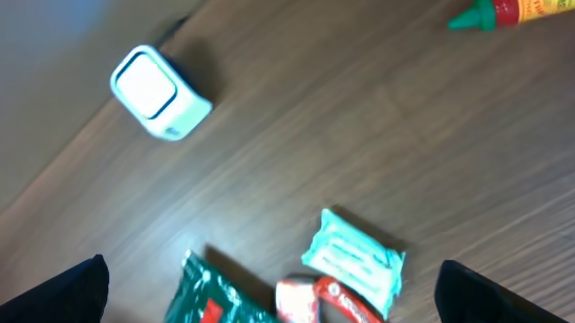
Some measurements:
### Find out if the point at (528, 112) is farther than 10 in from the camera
yes

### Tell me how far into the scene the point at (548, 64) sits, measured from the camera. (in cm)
39.6 cm

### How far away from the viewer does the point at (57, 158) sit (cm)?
64.9 cm

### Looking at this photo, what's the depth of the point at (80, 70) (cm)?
50.9 cm

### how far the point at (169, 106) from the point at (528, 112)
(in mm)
459 mm

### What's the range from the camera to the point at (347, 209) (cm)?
46.5 cm

